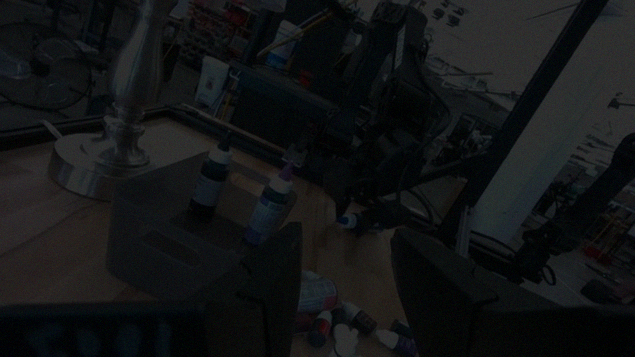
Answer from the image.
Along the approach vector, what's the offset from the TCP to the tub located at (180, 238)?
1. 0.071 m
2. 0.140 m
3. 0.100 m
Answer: 2
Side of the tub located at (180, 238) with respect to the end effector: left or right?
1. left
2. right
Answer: 1
